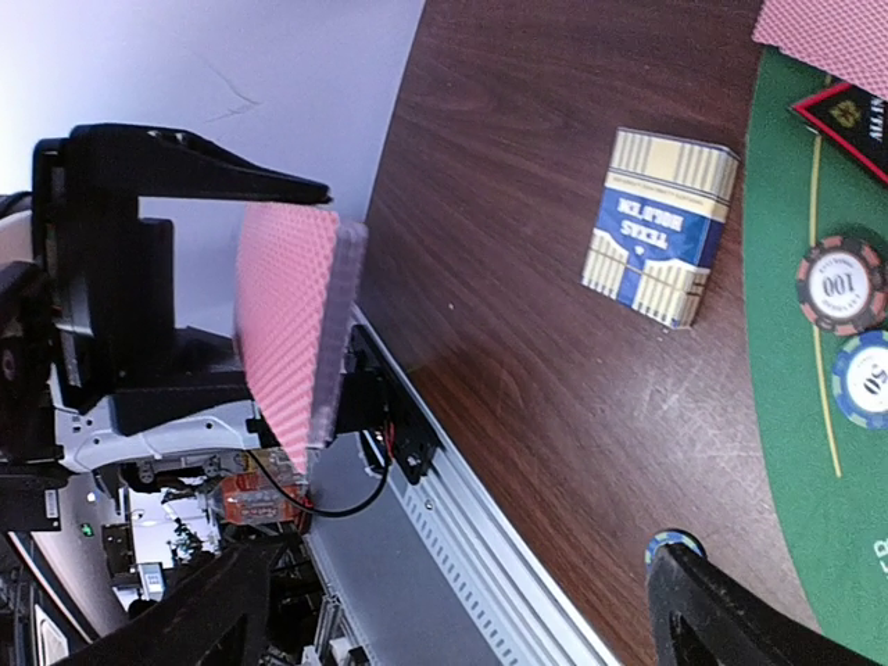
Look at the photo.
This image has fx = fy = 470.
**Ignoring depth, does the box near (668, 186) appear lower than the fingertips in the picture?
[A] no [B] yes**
[A] no

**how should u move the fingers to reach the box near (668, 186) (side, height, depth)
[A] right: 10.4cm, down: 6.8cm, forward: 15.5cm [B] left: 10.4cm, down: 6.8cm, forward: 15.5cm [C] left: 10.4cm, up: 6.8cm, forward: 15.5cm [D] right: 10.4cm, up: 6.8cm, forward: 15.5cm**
[D] right: 10.4cm, up: 6.8cm, forward: 15.5cm

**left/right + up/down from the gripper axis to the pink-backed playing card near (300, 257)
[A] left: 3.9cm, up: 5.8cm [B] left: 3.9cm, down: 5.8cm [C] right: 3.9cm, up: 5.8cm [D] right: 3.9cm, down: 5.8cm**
[A] left: 3.9cm, up: 5.8cm

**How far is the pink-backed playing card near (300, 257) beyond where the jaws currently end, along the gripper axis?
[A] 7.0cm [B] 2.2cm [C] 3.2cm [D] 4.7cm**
[D] 4.7cm

